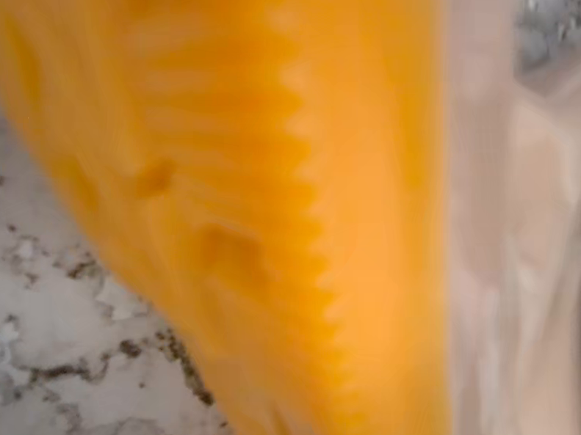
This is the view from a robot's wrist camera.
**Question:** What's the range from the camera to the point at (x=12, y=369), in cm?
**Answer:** 9.7 cm

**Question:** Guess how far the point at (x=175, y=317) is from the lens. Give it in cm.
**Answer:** 8.6 cm

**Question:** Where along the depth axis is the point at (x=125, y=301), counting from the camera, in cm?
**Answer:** 10.5 cm

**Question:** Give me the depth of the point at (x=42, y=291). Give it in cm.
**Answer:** 9.8 cm

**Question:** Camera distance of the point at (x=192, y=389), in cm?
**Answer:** 11.2 cm

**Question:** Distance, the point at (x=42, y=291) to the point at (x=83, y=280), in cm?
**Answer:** 0.7 cm

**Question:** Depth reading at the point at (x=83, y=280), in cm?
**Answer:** 10.1 cm

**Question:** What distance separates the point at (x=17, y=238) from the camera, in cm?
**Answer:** 9.5 cm

